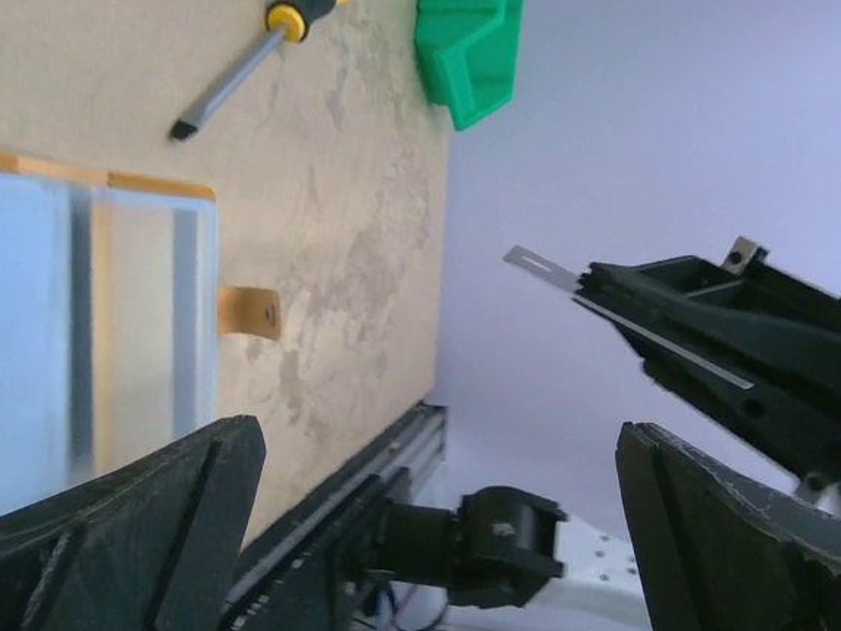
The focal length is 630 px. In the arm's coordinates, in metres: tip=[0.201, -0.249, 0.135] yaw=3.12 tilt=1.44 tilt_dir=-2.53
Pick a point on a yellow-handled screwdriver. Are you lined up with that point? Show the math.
Yellow-handled screwdriver: pixel (289, 28)
Spot straight below the gripper: (3, 400)
Offset right in the picture ~ 0.170 m
Offset up in the picture ~ 0.132 m
Picture right, in the arm's axes = (cos(yaw), sin(yaw)) = (cos(3.12), sin(3.12)) = (-1.000, 0.022)
Picture up, in the arm's axes = (-sin(yaw), cos(yaw)) = (-0.022, -1.000)
Move = offset right * picture right + offset up * picture up = 0.170 * (-1.000, 0.022) + 0.132 * (-0.022, -1.000) = (-0.173, -0.128) m
Target = tip + move = (0.201, -0.249) + (-0.173, -0.128) = (0.028, -0.377) m
Distance to move = sqrt((-0.173)**2 + (-0.128)**2) = 0.215 m
Lined up (within 0.02 m)? 0.215 >= 0.02, so no
